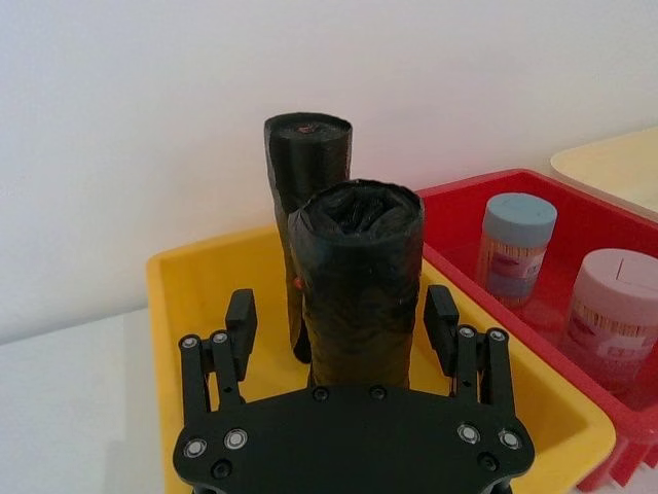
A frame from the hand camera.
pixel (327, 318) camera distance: 5.6 in
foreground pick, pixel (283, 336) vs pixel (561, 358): pixel (561, 358)
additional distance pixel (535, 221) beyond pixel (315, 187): 2.6 in
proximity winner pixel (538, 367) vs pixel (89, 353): pixel (538, 367)
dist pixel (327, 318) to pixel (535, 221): 8.1 in
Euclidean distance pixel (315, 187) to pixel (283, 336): 5.5 in
